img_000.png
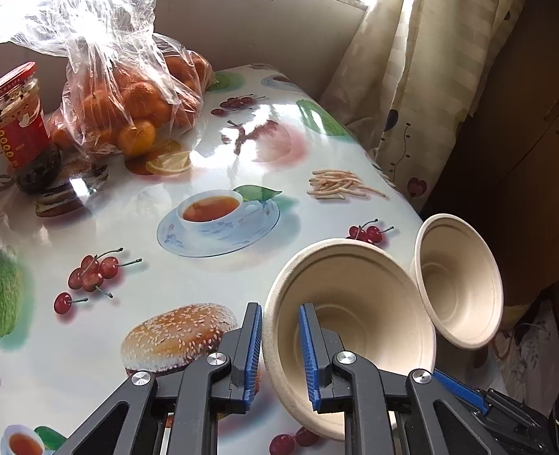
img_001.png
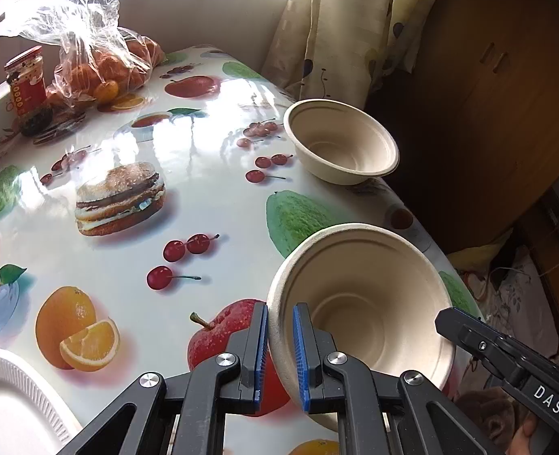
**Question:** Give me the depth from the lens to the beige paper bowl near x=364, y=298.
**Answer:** From where the picture was taken, the beige paper bowl near x=364, y=298 is about 17.5 cm away.

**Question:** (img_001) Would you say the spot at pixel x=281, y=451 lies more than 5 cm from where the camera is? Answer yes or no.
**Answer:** Yes

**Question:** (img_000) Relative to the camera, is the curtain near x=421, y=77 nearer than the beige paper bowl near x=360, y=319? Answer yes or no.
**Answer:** No

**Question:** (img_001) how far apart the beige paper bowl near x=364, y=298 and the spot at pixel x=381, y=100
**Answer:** The 3D distance between the beige paper bowl near x=364, y=298 and the spot at pixel x=381, y=100 comes to 91.6 cm.

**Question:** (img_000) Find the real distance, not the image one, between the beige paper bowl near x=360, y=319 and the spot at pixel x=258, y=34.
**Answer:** The distance of the beige paper bowl near x=360, y=319 from the spot at pixel x=258, y=34 is about 51.5 cm.

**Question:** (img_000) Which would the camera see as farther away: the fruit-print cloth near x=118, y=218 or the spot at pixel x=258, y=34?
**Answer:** Of the fruit-print cloth near x=118, y=218 and the spot at pixel x=258, y=34, the more remote from the camera is the spot at pixel x=258, y=34.

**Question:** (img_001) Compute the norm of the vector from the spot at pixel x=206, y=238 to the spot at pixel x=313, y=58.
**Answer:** Straight-line distance, the spot at pixel x=206, y=238 to the spot at pixel x=313, y=58: 45.1 cm.

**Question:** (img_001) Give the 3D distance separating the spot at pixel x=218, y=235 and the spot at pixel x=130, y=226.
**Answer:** distance from the spot at pixel x=218, y=235 to the spot at pixel x=130, y=226 is roughly 7.9 cm

